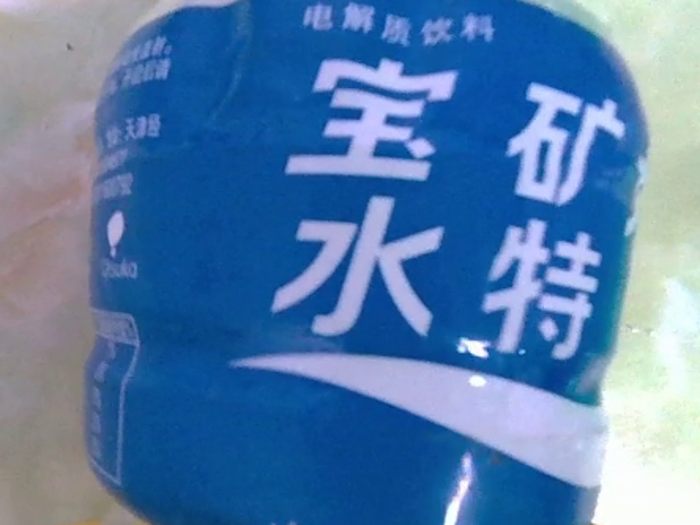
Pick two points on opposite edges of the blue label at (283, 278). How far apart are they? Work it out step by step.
Real size ≈ 6.1 cm
Endpoints: (93, 252), (617, 326)
Size in pixels = √((617 − 93)² + (326 − 252)²) = 529 px
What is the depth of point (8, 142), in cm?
10.7
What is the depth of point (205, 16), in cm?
6.6
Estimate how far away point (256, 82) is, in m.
0.062
